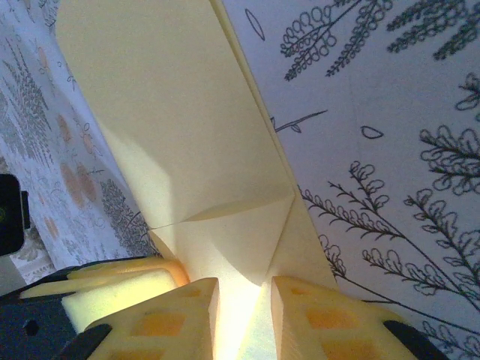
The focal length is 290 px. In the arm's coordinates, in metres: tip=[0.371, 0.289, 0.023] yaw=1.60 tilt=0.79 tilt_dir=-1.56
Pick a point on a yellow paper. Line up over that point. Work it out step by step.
Yellow paper: at (178, 110)
Spot straight below the gripper: (261, 279)
Error right in the image ≈ -0.034 m
Error up in the image ≈ 0.052 m
Image right, in the arm's axes = (cos(yaw), sin(yaw)) = (cos(1.60), sin(1.60)) = (-0.029, 1.000)
Image up, in the arm's axes = (-sin(yaw), cos(yaw)) = (-1.000, -0.029)
Move = error right * image right + error up * image up = -0.034 * (-0.029, 1.000) + 0.052 * (-1.000, -0.029) = (-0.051, -0.036) m
Target = tip + move = (0.371, 0.289) + (-0.051, -0.036) = (0.320, 0.253) m
Distance to move = sqrt((-0.051)^2 + (-0.036)^2) = 0.062 m
Already lined up (within 0.02 m)? 0.062 >= 0.02, so no
